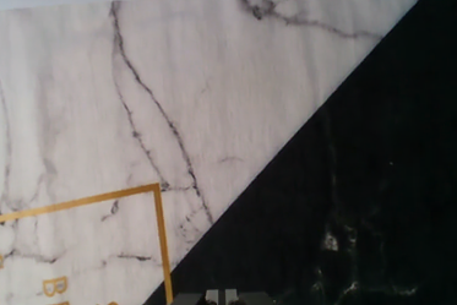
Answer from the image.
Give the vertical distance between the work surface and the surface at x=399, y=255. ~0.0 cm
